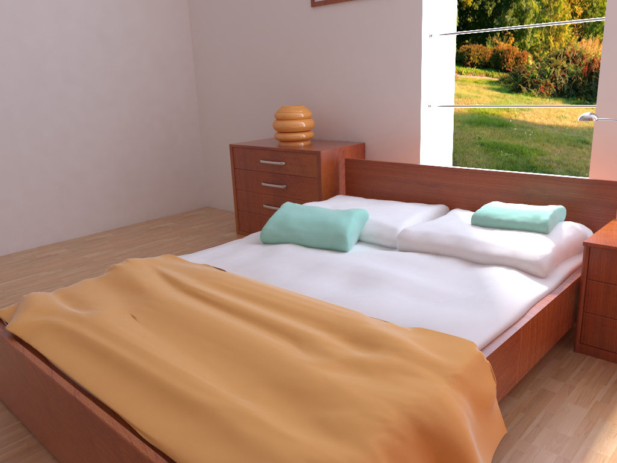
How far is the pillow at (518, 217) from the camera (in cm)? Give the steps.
Endpoints: (472, 214), (563, 220)
True span ≈ 38.0 cm
Apparent span = √((563 - 472)² + (220 - 214)²) = 91 px
Focal length ≈ 530 px
Depth = focal length × true span / apparent span = 530 × 38.0 / 91 = 221.3 cm
